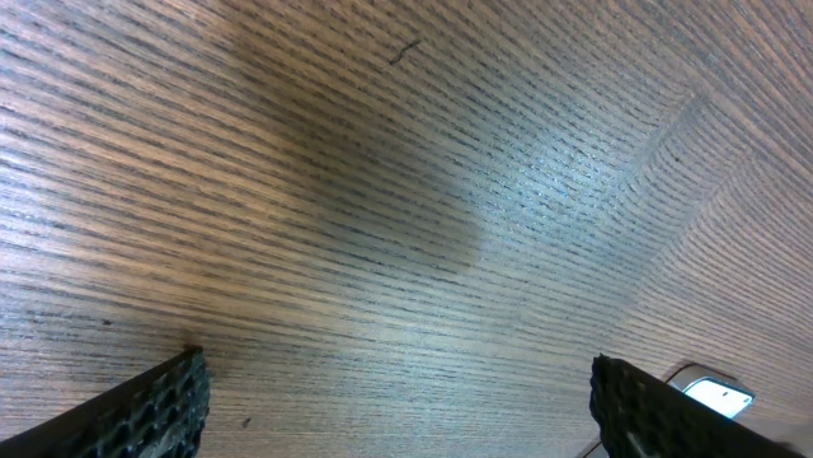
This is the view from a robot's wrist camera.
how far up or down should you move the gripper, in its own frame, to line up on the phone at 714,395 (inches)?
Go 3.2 inches down.

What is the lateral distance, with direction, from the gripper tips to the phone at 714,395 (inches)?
Looks like 5.7 inches to the right.

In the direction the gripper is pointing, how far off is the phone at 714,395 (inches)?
2.7 inches ahead.

